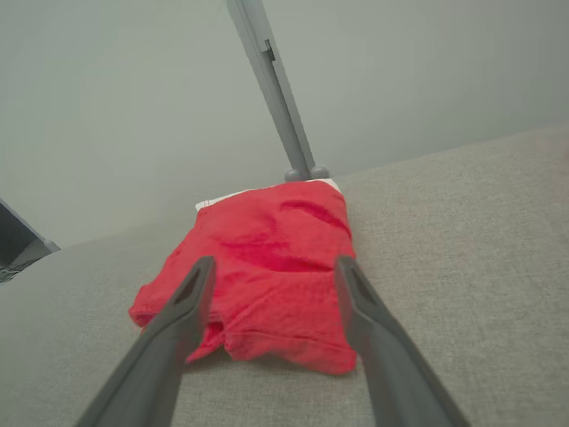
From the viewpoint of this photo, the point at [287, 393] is 6.3 in away.
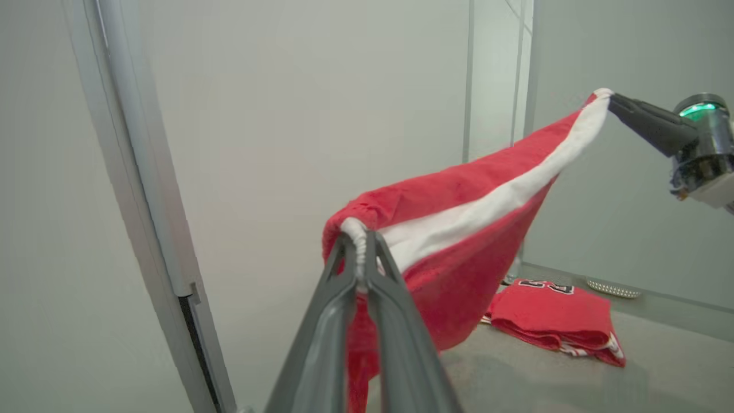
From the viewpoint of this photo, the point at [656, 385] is 13.4 in away.
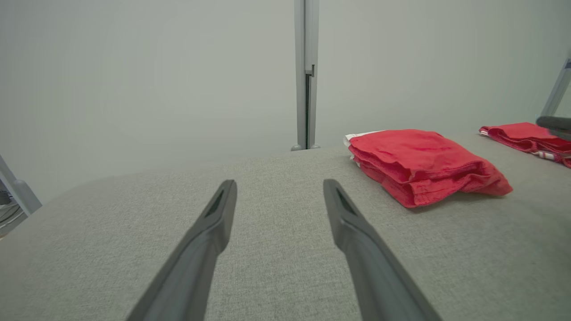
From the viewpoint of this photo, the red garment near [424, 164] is 10.1 in away.
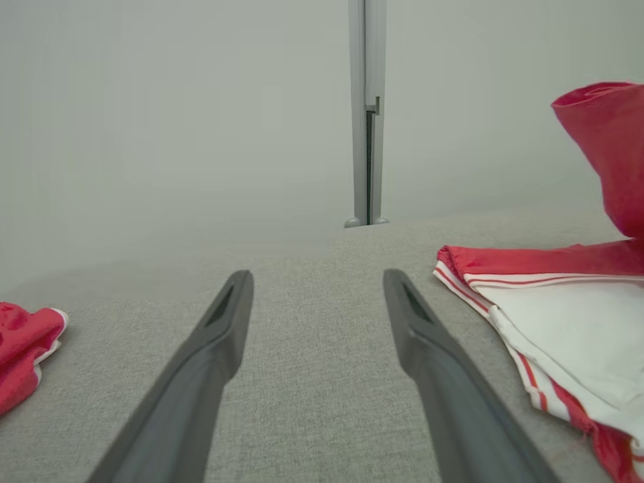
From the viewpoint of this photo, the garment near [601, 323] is 8.7 in away.
